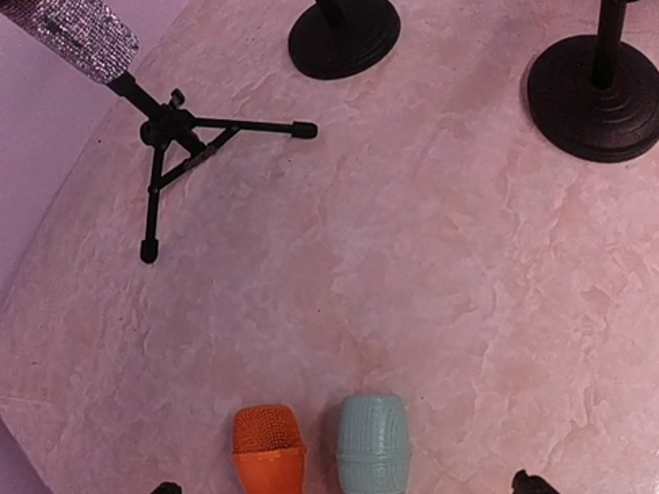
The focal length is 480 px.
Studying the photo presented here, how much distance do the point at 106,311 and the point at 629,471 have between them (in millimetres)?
447

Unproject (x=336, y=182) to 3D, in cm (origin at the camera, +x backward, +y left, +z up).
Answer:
(-37.5, -0.6, 5.1)

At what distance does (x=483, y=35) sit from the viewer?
0.375 m

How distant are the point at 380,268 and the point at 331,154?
4.30 inches

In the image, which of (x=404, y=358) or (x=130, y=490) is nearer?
(x=404, y=358)

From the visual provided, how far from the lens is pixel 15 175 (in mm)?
468

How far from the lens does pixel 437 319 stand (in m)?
0.308

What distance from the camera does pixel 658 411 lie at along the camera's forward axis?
0.762 feet

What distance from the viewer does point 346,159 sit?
0.379 meters

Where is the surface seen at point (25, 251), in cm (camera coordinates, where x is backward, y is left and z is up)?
(-51.2, 37.7, -0.2)

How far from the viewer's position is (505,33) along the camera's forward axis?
368 millimetres

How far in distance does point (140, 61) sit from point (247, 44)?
0.546 feet

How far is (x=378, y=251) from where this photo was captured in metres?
0.341

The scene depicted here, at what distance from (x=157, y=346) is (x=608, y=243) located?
0.357m

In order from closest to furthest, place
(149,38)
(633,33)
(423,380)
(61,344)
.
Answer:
(423,380), (633,33), (61,344), (149,38)

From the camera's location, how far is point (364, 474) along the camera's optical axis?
250 mm

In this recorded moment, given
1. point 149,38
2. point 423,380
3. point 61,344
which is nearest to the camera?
point 423,380

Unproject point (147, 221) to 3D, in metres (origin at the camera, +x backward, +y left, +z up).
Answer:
(-0.404, 0.161, 0.023)

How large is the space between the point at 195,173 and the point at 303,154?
112 millimetres

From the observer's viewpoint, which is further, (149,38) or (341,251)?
(149,38)

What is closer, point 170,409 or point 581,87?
point 581,87

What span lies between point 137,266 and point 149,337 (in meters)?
0.073

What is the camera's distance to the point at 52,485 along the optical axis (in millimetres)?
382
